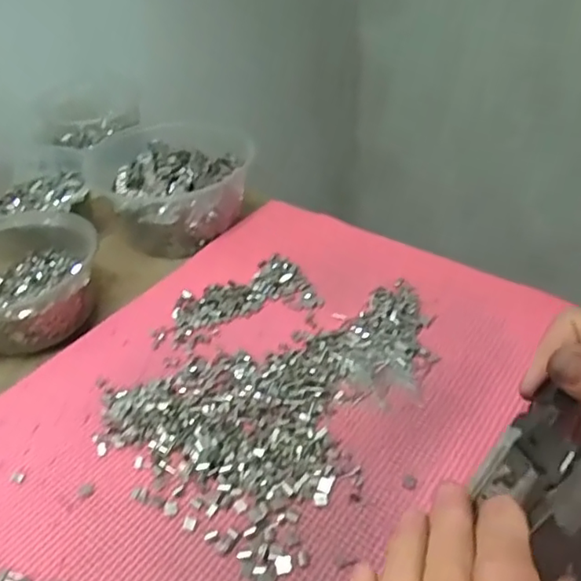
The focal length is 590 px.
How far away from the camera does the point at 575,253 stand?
121.3cm

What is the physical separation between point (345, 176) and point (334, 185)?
5.5 cm

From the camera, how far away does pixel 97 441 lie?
343 mm

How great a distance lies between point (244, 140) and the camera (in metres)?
1.46

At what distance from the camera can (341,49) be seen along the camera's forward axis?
111.2 centimetres

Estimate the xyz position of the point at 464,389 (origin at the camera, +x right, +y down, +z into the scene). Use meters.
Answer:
(0.106, 0.060, 0.361)

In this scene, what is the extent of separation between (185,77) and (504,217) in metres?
0.77

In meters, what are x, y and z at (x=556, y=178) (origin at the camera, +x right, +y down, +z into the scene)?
(0.512, -0.216, 1.144)

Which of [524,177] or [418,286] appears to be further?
[524,177]

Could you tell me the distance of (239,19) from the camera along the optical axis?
1.15m

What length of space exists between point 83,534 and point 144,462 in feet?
0.15

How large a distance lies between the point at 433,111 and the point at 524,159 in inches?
7.77

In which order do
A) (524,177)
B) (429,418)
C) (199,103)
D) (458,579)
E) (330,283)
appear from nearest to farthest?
(458,579) < (429,418) < (330,283) < (524,177) < (199,103)

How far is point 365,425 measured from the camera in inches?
13.45

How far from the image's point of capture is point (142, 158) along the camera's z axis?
1.717 feet

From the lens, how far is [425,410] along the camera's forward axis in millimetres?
350

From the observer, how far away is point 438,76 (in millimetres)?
1043

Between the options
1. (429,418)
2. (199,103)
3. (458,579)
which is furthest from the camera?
(199,103)

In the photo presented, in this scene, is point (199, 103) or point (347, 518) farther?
point (199, 103)

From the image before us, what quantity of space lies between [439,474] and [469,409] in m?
0.05

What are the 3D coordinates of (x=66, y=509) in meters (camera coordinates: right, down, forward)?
(-0.118, 0.115, 0.313)

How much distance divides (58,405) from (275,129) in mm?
1154

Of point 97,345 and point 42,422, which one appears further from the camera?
point 97,345
